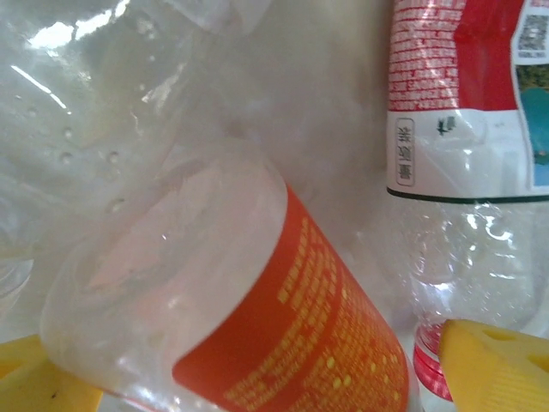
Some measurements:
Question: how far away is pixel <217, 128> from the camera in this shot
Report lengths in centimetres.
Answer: 10.4 cm.

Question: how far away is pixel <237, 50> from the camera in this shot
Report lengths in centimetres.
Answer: 9.8 cm.

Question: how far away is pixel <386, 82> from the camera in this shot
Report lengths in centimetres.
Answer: 11.7 cm.

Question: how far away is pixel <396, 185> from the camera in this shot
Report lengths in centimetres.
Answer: 10.7 cm.

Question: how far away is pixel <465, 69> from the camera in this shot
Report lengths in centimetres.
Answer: 8.9 cm.

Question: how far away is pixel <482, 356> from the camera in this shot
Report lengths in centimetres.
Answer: 7.6 cm.

